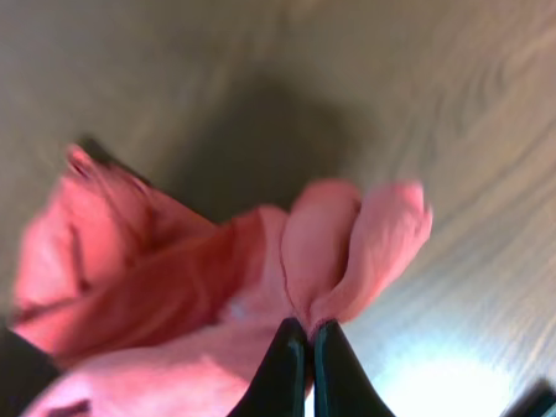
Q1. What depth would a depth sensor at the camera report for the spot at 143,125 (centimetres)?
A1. ~37.6 centimetres

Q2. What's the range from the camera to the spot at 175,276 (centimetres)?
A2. ~34.7 centimetres

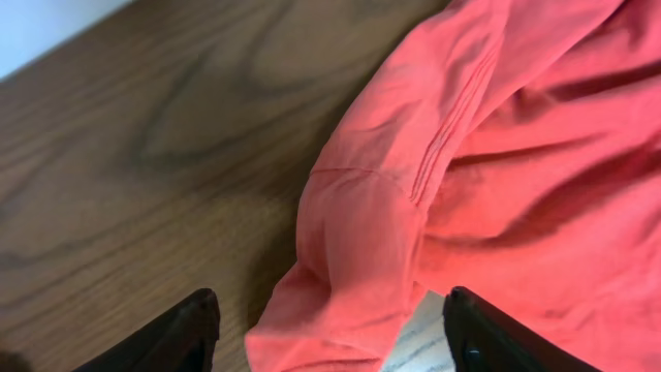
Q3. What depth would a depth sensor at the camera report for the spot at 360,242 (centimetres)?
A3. ~17.9 centimetres

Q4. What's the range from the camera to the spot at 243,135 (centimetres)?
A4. ~23.4 centimetres

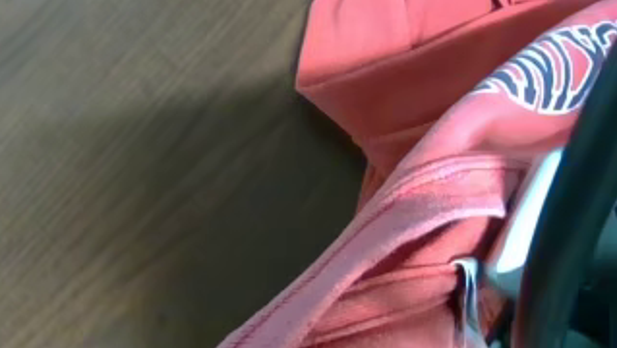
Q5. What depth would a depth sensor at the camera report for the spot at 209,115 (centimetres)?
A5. ~41.8 centimetres

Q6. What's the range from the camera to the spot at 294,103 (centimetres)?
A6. ~41.5 centimetres

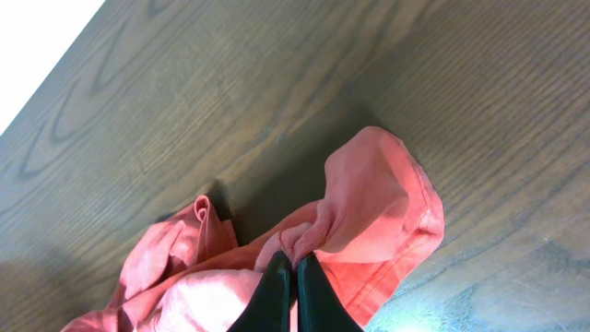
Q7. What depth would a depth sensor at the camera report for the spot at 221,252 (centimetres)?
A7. ~28.4 centimetres

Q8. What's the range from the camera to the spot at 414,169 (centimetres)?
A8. ~21.2 centimetres

